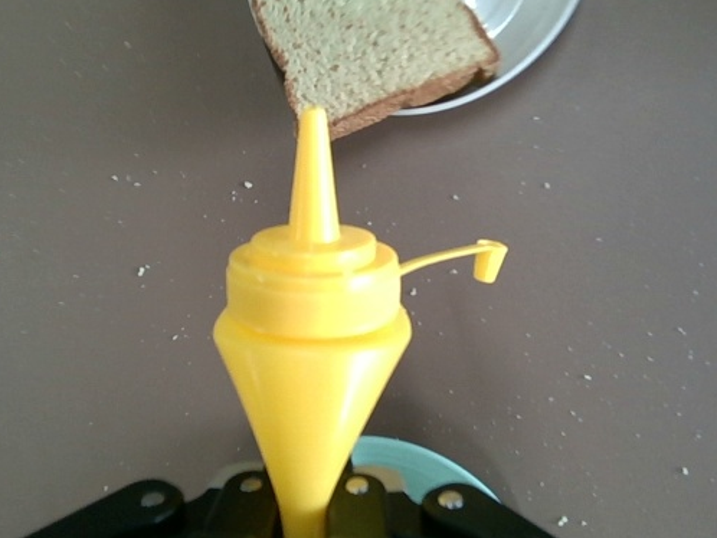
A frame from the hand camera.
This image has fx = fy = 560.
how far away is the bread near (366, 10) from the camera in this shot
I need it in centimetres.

29.5

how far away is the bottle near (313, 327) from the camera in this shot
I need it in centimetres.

10.9

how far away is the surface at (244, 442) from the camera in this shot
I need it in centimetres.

36.0

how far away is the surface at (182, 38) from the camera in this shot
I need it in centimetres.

36.1

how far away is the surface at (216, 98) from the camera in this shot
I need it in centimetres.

35.7

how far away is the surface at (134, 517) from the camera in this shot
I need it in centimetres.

10.6

